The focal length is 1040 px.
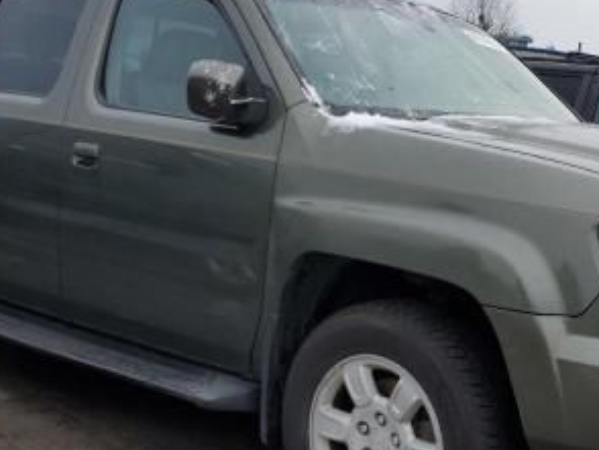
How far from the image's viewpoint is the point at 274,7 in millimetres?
3656

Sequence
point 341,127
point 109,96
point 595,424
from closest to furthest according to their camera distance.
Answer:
1. point 595,424
2. point 341,127
3. point 109,96

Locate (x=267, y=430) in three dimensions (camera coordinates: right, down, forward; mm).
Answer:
(-103, 680, 3413)

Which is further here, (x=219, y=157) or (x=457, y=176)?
(x=219, y=157)

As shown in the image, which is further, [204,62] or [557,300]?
[204,62]

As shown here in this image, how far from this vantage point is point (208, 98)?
3342 millimetres

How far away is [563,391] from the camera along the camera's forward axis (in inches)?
104

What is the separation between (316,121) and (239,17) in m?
0.56

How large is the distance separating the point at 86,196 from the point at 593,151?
6.17ft

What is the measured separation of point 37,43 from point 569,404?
281 cm

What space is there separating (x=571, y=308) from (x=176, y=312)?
1503 mm

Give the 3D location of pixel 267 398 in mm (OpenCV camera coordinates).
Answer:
(-102, 566, 3377)

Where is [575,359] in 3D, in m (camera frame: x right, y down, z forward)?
(0.72, 0.35, 2.64)

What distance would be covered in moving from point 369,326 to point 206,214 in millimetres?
768

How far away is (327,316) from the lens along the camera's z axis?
11.1ft

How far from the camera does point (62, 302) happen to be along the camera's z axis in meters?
4.13

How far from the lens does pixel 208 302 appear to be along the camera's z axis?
353 cm

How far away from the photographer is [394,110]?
11.6 feet

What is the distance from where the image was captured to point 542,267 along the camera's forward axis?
2.72 metres

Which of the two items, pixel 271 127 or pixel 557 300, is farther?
pixel 271 127

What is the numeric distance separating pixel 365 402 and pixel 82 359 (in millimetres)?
1289

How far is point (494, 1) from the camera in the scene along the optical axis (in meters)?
50.4

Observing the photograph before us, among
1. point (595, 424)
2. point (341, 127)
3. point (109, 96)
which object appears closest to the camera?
point (595, 424)
